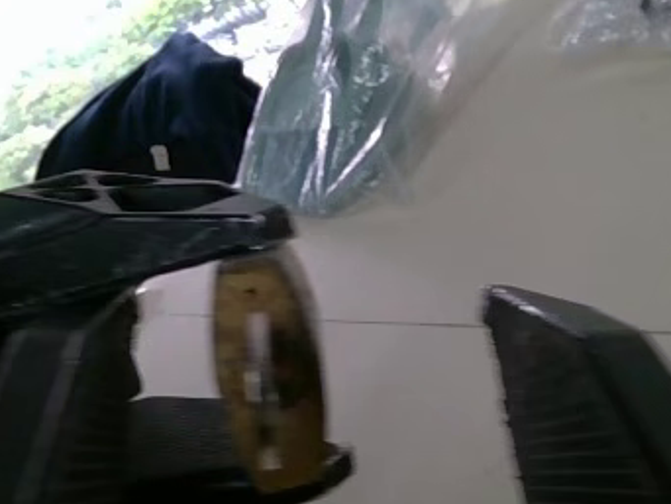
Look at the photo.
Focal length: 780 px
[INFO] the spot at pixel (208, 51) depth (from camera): 894 millimetres
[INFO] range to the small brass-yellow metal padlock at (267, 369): 109 millimetres
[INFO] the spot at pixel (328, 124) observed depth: 517 millimetres
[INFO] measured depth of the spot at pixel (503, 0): 548 millimetres
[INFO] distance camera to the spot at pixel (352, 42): 545 millimetres
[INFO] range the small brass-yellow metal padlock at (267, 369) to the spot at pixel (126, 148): 840 millimetres
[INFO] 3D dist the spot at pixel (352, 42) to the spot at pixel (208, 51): 394 millimetres
